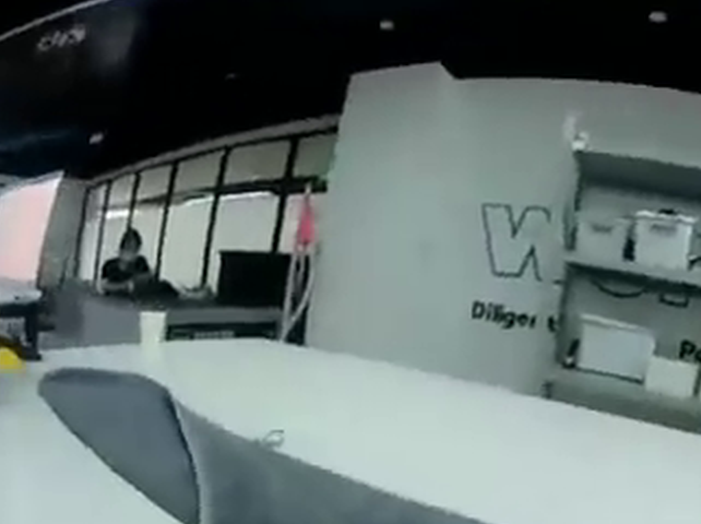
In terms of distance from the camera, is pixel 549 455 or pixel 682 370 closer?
pixel 549 455

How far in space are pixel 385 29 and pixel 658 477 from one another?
115.94 inches

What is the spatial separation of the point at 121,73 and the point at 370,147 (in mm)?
2435

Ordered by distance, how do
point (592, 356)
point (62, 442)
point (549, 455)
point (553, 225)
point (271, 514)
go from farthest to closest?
point (553, 225) > point (592, 356) > point (549, 455) > point (62, 442) > point (271, 514)

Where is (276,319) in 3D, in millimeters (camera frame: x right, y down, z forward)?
(-529, 396, 3255)

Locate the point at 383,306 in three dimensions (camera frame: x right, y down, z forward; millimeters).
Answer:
(221, 302, 3098)

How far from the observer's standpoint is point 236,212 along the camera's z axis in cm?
483.5

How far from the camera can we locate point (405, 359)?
2995 millimetres

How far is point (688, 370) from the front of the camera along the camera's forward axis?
1.718 metres

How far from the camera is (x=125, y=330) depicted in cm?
265.1

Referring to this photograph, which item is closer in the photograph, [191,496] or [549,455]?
[191,496]

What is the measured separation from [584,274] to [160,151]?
510.4 centimetres

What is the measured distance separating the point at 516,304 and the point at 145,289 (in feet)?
8.006

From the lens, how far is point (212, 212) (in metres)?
5.034

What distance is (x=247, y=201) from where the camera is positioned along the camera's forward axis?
4761mm

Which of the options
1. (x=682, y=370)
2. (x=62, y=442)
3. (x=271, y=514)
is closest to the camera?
(x=271, y=514)

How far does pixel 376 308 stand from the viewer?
3.120 m

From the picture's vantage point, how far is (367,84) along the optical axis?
3.335m

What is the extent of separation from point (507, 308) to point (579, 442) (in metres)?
2.126

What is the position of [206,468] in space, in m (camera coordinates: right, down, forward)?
(-0.136, 0.177, 0.375)

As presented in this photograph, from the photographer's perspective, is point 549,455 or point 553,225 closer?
point 549,455

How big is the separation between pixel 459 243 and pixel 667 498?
2551 millimetres

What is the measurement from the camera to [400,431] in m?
0.621
